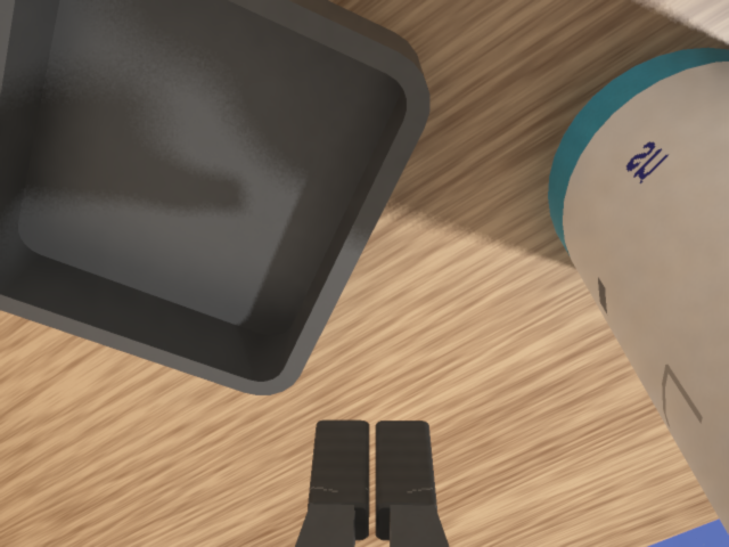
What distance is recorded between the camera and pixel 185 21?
0.461 ft

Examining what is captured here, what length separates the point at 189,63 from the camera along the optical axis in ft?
0.476

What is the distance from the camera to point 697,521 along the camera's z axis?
225mm

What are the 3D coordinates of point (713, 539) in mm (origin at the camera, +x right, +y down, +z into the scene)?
(852, 649, 1534)

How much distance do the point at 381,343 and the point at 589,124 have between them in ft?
0.276

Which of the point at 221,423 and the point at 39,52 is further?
the point at 221,423

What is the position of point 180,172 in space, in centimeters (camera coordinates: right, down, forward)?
(-4.6, -2.5, 15.8)

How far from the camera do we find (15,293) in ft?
0.508

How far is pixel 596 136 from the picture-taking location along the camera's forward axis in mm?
139

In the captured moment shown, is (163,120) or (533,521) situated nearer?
(163,120)

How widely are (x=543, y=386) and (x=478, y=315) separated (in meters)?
0.035

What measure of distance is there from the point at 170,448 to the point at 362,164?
0.393 feet

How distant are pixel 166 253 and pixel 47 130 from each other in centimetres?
4.1

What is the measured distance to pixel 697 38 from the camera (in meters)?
0.144

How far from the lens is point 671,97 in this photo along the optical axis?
0.126 metres

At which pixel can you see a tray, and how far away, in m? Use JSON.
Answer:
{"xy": [197, 172], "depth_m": 0.158}

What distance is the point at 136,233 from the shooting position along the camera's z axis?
0.548ft

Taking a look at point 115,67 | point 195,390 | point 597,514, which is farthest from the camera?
point 597,514
